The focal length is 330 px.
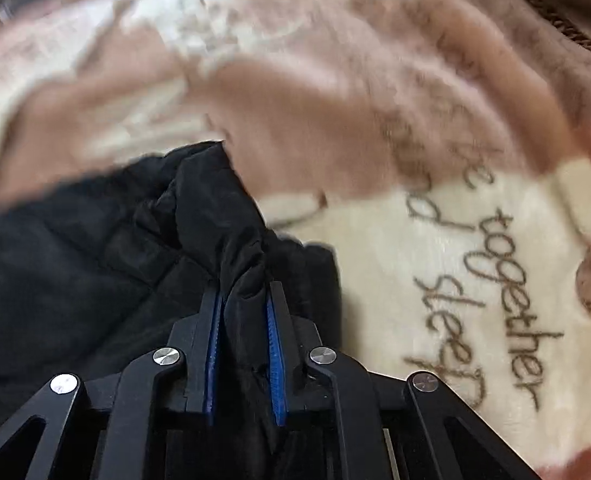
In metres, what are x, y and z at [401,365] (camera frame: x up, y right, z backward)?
(-0.079, 0.069, -0.193)

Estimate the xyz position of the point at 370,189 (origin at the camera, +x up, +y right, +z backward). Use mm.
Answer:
(37, 58, -250)

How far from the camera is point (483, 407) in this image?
0.175 meters

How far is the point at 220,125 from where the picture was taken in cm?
30.5

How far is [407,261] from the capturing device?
22.5cm

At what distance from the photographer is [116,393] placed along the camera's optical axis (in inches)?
2.32

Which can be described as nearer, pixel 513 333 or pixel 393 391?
pixel 393 391

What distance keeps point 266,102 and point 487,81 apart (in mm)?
228

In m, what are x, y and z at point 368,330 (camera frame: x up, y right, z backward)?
(-0.058, 0.048, -0.207)

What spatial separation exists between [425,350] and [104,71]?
0.492 metres

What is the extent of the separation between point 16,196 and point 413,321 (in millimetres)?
426

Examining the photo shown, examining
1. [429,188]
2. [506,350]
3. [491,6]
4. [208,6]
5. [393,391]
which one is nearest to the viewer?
[393,391]

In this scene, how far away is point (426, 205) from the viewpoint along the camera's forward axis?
0.787ft

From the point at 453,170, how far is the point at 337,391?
22.9 cm

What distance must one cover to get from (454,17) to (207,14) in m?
0.355

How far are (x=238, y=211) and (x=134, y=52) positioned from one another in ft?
1.347

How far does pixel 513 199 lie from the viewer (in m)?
0.232

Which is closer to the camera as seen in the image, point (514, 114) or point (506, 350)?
point (506, 350)

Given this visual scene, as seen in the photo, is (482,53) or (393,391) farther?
(482,53)

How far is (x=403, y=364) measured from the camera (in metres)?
0.194

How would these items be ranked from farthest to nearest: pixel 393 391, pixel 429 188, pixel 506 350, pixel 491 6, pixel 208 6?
pixel 208 6 > pixel 491 6 > pixel 429 188 > pixel 506 350 > pixel 393 391

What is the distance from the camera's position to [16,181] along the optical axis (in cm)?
30.2

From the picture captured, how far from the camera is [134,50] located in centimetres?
38.9
